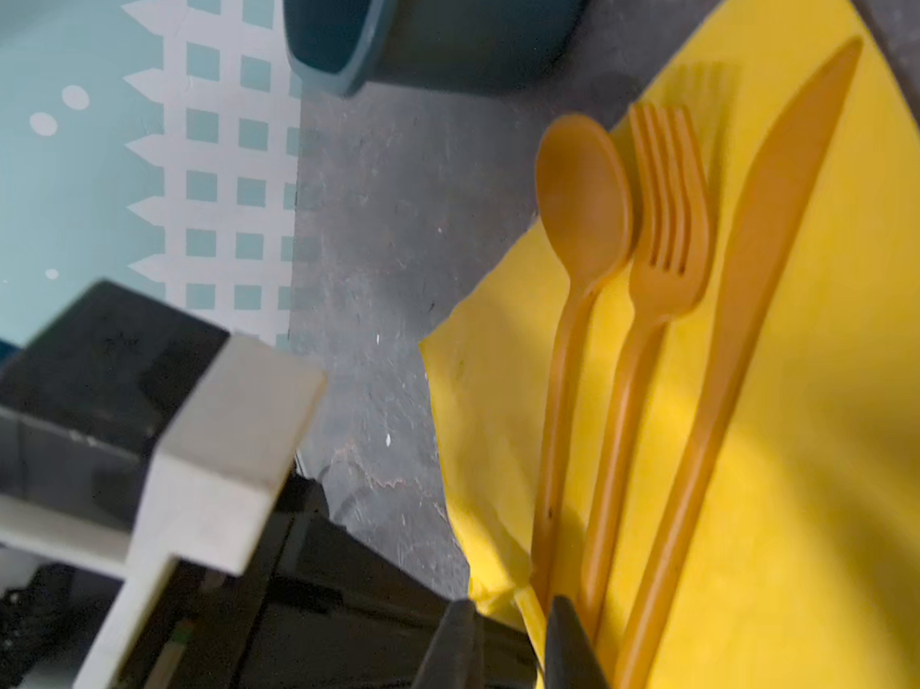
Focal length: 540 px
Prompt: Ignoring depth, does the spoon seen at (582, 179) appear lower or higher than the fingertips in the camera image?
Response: higher

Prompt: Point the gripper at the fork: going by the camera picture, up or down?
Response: up

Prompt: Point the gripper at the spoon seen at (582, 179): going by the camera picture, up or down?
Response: up

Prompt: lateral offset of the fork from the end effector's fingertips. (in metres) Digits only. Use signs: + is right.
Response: +0.042

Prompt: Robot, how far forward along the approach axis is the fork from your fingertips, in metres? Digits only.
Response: 0.065

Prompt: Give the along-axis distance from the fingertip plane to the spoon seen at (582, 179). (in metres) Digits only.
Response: 0.089

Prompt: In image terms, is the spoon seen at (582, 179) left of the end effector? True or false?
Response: false

